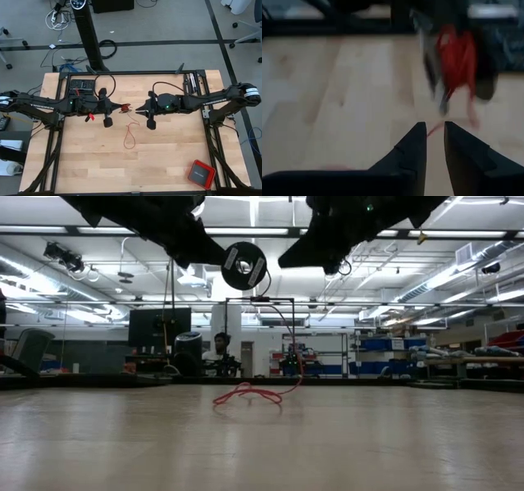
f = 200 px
Query: Of the spot at [490, 140] and the spool at [454, 52], which sits deeper in the scene?
Result: spot at [490, 140]
Query: How far is the spot at [401, 104] from the spot at [374, 57], in cm? Number only.
Result: 15.7
Query: What's the distance from my viewpoint to the spot at [320, 118], in cm? Number only.
Result: 36.1
